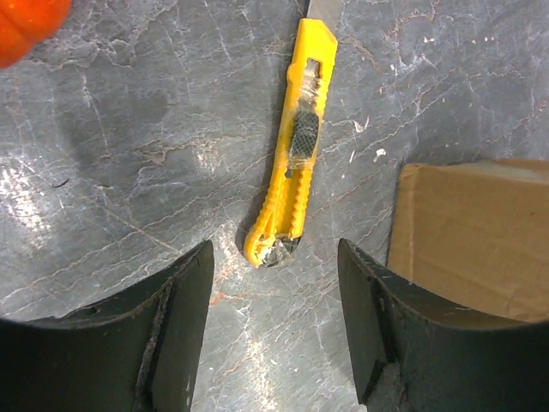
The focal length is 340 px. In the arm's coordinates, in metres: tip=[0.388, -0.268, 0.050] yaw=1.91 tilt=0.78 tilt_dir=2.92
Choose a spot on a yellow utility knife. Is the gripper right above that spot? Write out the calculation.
Yellow utility knife: pixel (271, 242)
Where the gripper would land: (246, 231)
Gap right in the picture ≈ 0.012 m
Gap up in the picture ≈ -0.007 m
Picture right, in the arm's axes = (cos(yaw), sin(yaw)) = (cos(1.91), sin(1.91)) = (-0.333, 0.943)
Picture up, in the arm's axes = (-sin(yaw), cos(yaw)) = (-0.943, -0.333)
Move = gap right · picture right + gap up · picture up = 0.012 · (-0.333, 0.943) + (-0.007) · (-0.943, -0.333) = (0.003, 0.014) m
New position = tip + move = (0.388, -0.268) + (0.003, 0.014) = (0.391, -0.254) m
Distance to move = √(0.003² + 0.014²) = 0.014 m
Lined up (within 0.02 m)? 0.014 < 0.02, so yes
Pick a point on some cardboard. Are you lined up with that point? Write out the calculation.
Cardboard: pixel (469, 236)
Where the gripper would land: (246, 231)
Gap right in the picture ≈ 0.112 m
Gap up in the picture ≈ -0.007 m
Picture right, in the arm's axes = (cos(yaw), sin(yaw)) = (cos(1.91), sin(1.91)) = (-0.333, 0.943)
Picture up, in the arm's axes = (-sin(yaw), cos(yaw)) = (-0.943, -0.333)
Move = gap right · picture right + gap up · picture up = 0.112 · (-0.333, 0.943) + (-0.007) · (-0.943, -0.333) = (-0.031, 0.108) m
New position = tip + move = (0.388, -0.268) + (-0.031, 0.108) = (0.357, -0.160) m
Distance to move = √((-0.031)² + 0.108²) = 0.112 m
Lined up (within 0.02 m)? 0.112 ≥ 0.02, so no
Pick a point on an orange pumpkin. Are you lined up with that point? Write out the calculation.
Orange pumpkin: pixel (29, 21)
Where the gripper would land: (246, 231)
Gap right in the picture ≈ -0.077 m
Gap up in the picture ≈ 0.081 m
Picture right, in the arm's axes = (cos(yaw), sin(yaw)) = (cos(1.91), sin(1.91)) = (-0.333, 0.943)
Picture up, in the arm's axes = (-sin(yaw), cos(yaw)) = (-0.943, -0.333)
Move = gap right · picture right + gap up · picture up = -0.077 · (-0.333, 0.943) + 0.081 · (-0.943, -0.333) = (-0.051, -0.100) m
New position = tip + move = (0.388, -0.268) + (-0.051, -0.100) = (0.337, -0.368) m
Distance to move = √((-0.051)² + (-0.100)²) = 0.112 m
Lined up (within 0.02 m)? 0.112 ≥ 0.02, so no
